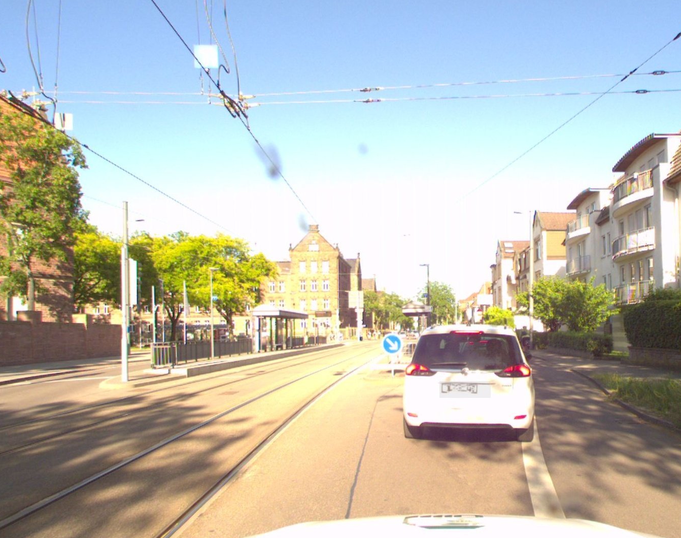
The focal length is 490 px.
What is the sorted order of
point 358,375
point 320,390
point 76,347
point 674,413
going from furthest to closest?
point 76,347, point 358,375, point 320,390, point 674,413

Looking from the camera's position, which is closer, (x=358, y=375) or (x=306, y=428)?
(x=306, y=428)

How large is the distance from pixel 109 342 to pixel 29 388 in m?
20.6

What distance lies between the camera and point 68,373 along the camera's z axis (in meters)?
22.6

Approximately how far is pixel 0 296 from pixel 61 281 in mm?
4053

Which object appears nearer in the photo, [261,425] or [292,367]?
[261,425]

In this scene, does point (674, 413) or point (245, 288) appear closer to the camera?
point (674, 413)

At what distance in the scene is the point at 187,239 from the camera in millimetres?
57970

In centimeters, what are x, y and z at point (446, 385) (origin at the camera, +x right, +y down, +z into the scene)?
(139, 149, 611)

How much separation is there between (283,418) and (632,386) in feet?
23.6

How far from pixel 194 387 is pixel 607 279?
88.6 feet

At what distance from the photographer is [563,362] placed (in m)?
20.7

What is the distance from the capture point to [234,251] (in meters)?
61.6

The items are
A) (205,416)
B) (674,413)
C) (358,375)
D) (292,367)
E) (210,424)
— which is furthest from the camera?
(292,367)

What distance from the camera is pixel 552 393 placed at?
11033 millimetres

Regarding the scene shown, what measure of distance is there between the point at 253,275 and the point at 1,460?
175 feet

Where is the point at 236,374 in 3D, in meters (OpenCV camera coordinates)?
(-3.73, 4.02, 19.48)

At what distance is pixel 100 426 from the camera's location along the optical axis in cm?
926

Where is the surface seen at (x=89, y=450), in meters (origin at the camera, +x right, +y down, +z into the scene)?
(-3.31, 2.48, 7.25)

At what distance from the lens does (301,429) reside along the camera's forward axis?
306 inches

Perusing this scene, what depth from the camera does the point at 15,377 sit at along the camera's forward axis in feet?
65.1

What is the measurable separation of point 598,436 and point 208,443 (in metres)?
5.56

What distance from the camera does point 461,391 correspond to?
603 cm
